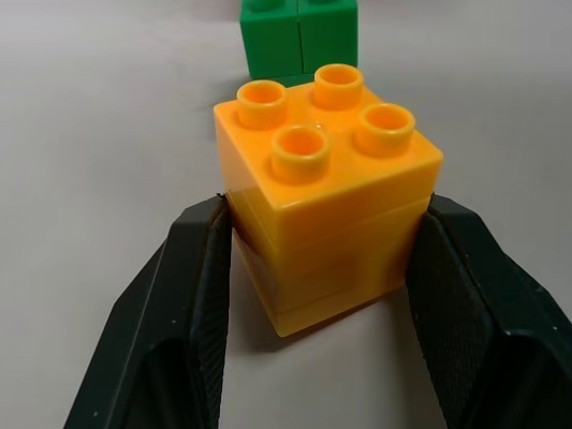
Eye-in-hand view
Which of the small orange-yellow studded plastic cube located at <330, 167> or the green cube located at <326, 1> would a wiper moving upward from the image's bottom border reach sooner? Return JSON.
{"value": "the small orange-yellow studded plastic cube"}

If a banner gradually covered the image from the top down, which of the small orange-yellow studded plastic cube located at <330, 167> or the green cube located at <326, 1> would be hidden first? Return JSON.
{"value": "the green cube"}

